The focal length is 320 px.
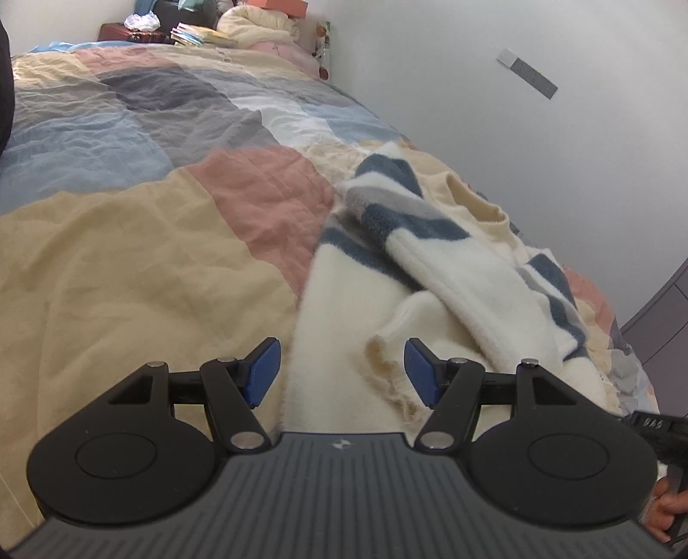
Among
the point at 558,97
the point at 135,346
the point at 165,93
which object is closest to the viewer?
the point at 135,346

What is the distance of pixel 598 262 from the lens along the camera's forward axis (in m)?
1.47

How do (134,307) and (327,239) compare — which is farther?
(327,239)

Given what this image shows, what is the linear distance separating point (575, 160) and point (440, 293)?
1733 millimetres

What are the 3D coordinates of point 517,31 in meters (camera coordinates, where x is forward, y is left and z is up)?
(1.233, -0.968, 1.342)

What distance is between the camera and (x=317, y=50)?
182.7cm

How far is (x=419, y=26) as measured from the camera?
59.45 inches

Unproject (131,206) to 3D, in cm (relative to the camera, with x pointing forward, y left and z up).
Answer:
(20.0, 15.9, 4.7)

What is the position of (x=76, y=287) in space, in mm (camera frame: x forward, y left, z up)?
(140, 157, -10)

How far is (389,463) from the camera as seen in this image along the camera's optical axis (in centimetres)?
5.3

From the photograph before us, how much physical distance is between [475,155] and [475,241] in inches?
61.22

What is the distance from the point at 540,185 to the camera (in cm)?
153.3

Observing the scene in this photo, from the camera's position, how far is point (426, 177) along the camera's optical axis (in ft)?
2.00

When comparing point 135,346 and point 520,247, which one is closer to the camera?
point 135,346

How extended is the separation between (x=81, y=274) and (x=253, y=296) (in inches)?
4.79

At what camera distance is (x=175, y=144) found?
32.2cm

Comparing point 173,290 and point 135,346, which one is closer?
point 135,346

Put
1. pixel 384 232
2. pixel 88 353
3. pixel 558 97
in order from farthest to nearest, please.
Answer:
1. pixel 558 97
2. pixel 384 232
3. pixel 88 353

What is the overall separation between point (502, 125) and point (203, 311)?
6.093 feet

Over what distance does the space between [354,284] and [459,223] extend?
332mm

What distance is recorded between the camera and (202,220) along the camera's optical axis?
0.822 feet

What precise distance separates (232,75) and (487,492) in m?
0.78

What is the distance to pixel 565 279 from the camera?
0.49m
